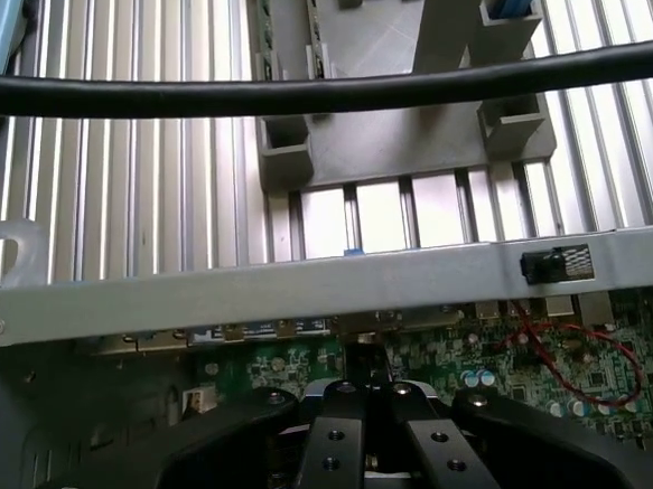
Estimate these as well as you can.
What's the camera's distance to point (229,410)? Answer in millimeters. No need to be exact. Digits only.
103
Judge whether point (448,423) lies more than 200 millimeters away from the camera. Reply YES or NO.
NO.
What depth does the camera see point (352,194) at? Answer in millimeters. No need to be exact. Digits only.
312
